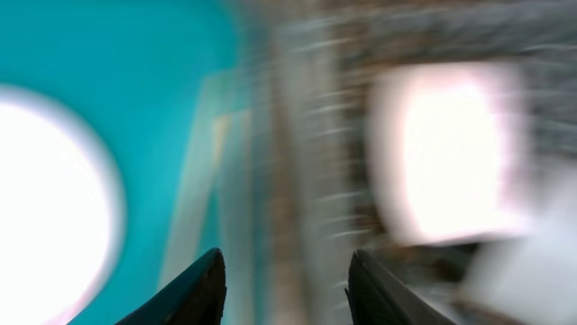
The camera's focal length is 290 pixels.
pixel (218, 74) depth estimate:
23.9 cm.
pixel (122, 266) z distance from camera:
22.7 cm.
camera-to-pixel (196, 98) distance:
23.6 cm.
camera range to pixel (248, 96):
24.1 cm.
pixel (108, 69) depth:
22.9 cm.
